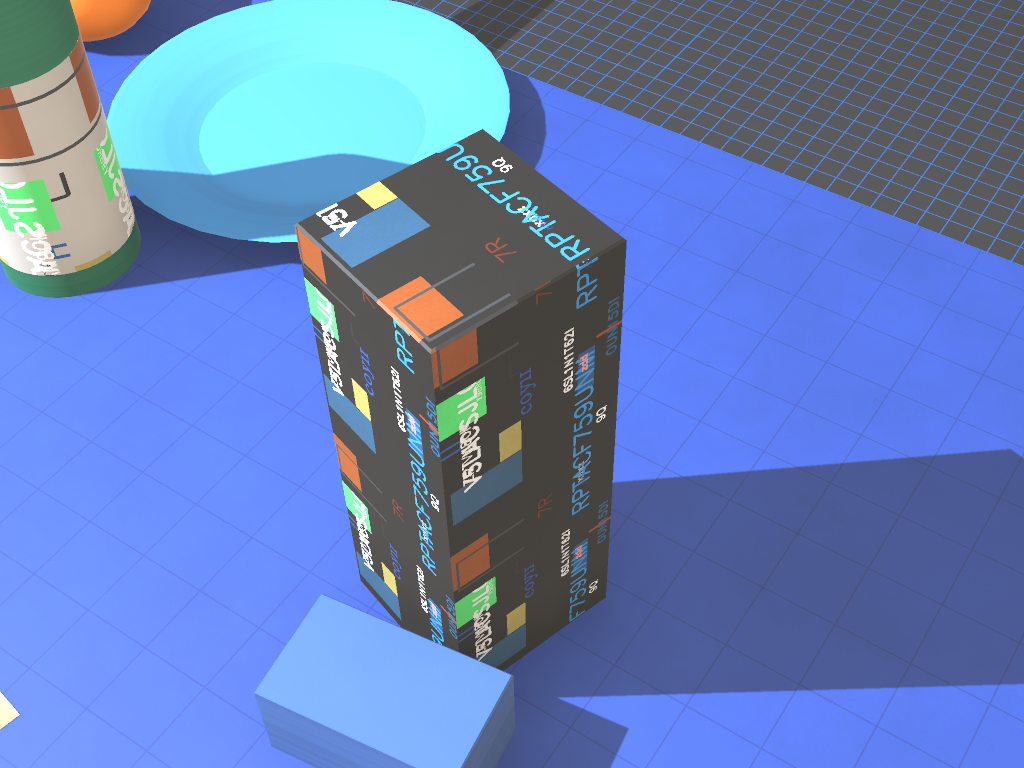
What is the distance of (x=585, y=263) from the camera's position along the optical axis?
0.389m

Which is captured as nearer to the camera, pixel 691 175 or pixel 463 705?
pixel 463 705

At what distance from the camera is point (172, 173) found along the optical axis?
702 mm

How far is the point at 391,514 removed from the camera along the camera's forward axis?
467 millimetres

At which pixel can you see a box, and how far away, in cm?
(472, 393), 39.1 cm

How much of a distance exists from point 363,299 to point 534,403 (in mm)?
65

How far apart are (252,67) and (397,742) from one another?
452 mm

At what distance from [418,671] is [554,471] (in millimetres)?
88

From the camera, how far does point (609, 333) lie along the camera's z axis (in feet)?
1.378

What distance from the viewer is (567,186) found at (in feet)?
2.318

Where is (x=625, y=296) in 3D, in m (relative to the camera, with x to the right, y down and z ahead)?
(0.055, -0.042, 0.651)

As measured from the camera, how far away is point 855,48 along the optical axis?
181.7 centimetres

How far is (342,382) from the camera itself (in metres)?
0.439

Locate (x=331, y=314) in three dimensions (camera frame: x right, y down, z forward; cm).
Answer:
(-5.6, -2.1, 41.5)

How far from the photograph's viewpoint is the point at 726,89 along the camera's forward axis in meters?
1.762

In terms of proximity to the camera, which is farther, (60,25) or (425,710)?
(60,25)

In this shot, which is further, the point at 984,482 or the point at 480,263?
the point at 984,482
